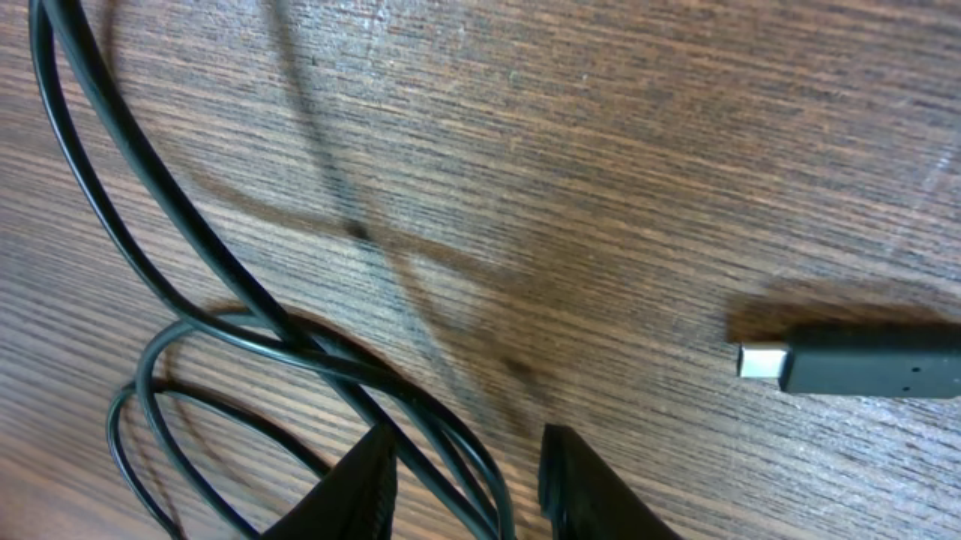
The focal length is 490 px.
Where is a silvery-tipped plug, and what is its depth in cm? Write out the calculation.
Location: (856, 362)
Edges: (849, 323), (849, 395)
Size in the image = 395 - 323 = 72 px
Physical size ≈ 1.1 cm
Depth = focal length * physical size / size in the image = 490 * 1.1 / 72 = 7.5 cm
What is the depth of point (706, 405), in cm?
9.3
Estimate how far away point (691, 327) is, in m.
0.086
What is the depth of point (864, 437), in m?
0.086
